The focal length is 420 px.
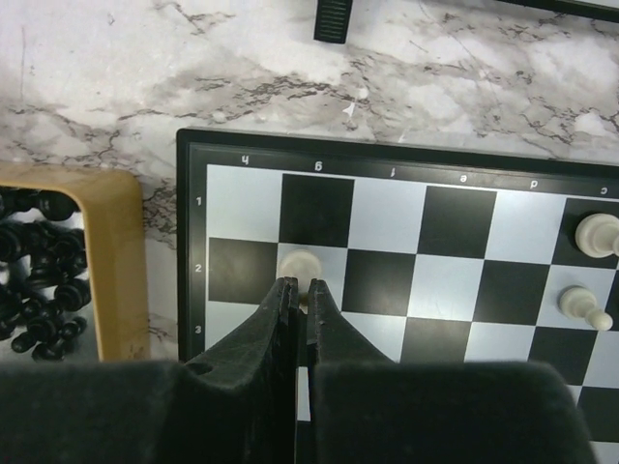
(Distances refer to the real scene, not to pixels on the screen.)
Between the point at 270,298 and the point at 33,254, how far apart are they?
0.143 m

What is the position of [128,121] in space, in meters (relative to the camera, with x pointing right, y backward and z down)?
(-0.084, -0.196, -0.051)

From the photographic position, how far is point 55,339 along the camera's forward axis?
21.6 centimetres

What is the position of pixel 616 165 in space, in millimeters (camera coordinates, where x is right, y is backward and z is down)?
(147, -195, -32)

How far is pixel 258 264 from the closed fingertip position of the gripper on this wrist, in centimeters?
5.1

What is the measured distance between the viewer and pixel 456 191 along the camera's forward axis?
0.603ft

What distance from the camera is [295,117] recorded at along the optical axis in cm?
19.4

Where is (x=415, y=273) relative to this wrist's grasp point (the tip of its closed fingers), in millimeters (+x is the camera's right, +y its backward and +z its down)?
(51, -45, -1)

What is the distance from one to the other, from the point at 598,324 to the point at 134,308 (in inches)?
8.20

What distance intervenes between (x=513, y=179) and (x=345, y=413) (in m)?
0.177

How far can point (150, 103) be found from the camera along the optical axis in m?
0.194

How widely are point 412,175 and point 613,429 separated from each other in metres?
0.176

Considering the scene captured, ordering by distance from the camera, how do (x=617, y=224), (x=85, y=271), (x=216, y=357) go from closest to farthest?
(x=216, y=357) → (x=617, y=224) → (x=85, y=271)

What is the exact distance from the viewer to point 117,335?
0.596ft

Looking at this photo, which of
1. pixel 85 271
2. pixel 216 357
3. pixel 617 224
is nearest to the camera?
pixel 216 357

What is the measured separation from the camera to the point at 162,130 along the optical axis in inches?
7.74

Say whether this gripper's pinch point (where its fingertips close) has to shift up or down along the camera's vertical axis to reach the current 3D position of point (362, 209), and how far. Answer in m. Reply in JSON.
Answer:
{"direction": "up", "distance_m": 0.030}

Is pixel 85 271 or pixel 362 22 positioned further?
pixel 85 271

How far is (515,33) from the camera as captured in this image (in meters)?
0.182

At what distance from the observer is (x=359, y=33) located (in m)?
0.184

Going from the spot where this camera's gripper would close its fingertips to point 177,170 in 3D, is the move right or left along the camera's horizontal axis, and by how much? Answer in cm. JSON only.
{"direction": "left", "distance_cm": 5.6}

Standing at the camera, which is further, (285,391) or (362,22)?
(362,22)

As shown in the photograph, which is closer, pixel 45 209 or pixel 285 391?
pixel 285 391

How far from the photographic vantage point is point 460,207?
18.5 cm

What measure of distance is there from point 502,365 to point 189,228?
174mm

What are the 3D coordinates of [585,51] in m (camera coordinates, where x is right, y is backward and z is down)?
(0.123, -0.183, -0.081)

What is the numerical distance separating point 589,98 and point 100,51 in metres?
0.223
